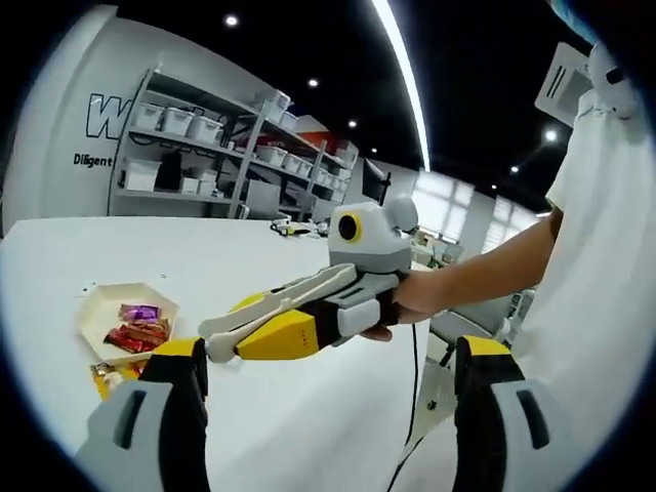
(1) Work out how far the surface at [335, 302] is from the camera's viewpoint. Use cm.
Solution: 14 cm
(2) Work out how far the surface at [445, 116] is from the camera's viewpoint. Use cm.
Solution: 280 cm
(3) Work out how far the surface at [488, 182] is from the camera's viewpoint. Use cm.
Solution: 460 cm
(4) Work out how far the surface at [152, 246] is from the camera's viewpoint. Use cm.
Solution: 53 cm
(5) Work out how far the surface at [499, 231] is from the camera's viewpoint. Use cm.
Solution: 453 cm
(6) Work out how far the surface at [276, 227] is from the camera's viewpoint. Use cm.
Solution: 131 cm
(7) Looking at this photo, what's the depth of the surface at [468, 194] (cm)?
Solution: 491 cm
